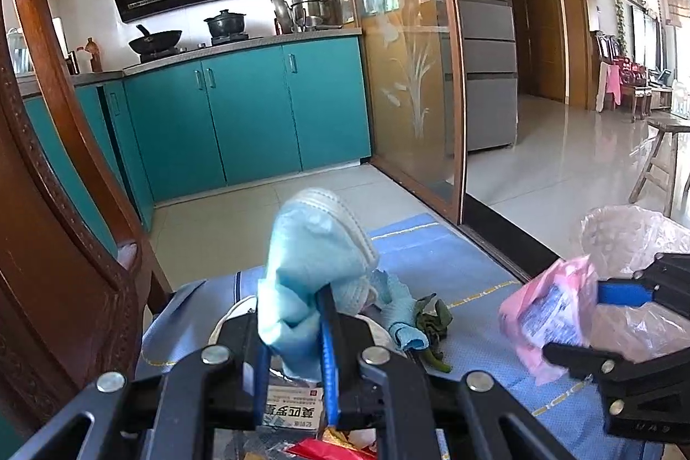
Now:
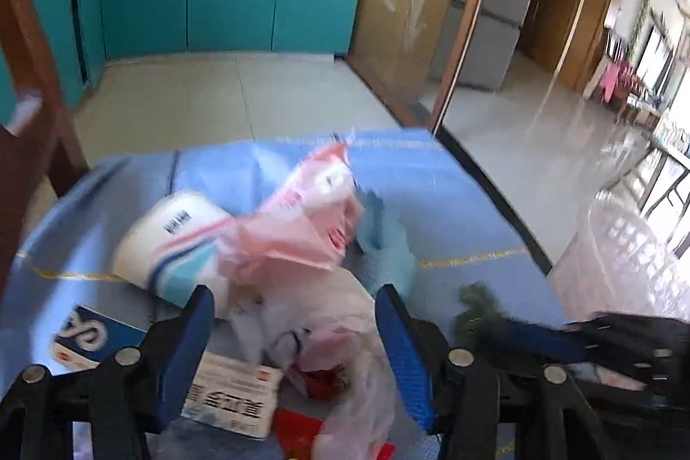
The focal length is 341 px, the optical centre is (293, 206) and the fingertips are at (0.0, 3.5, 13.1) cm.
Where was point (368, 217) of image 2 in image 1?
[379, 285]
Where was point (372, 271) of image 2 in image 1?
[388, 317]
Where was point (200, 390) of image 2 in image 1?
[273, 407]
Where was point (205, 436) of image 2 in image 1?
[277, 435]
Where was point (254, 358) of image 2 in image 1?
[306, 384]
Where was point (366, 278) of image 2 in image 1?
[379, 323]
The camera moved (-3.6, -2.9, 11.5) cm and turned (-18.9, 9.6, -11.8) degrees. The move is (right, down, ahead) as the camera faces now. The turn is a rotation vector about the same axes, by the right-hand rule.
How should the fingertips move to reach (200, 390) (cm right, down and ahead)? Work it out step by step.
Same point in image 1: (273, 407)
Lens distortion: too large to triangulate
Estimated depth ~ 15.5 cm
Right of the camera ~ -4.8 cm
Down from the camera ~ 9.6 cm
From the fingertips = (right, down, depth) - fingertips = (-4.8, 9.6, 15.5) - (0.0, 3.5, 13.1) = (-4.8, 6.1, 2.4) cm
Between the fingers? no
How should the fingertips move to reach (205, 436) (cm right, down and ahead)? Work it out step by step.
Same point in image 1: (277, 435)
Lens distortion: large, but it has little effect on this depth
Corrected for the turn = (277, 435) rotated by (18.9, -9.6, 11.8) degrees = (194, 290)
Parallax in y = 290 - 436 = -146 px
Pixels from centre = 290 - 206 = 84 px
Depth = (focal length * move down - pixels from centre * move ahead) / parallax = (341 * (-2.9) - 84 * 11.5) / (-146) = (-988.9 - 966) / (-146) = -1954.9 / (-146) = 13.4 cm
Right of the camera ~ -4.3 cm
Down from the camera ~ 11.2 cm
From the fingertips = (right, down, depth) - fingertips = (-4.3, 11.2, 13.4) - (0.0, 3.5, 13.1) = (-4.3, 7.7, 0.3) cm
Between the fingers? no
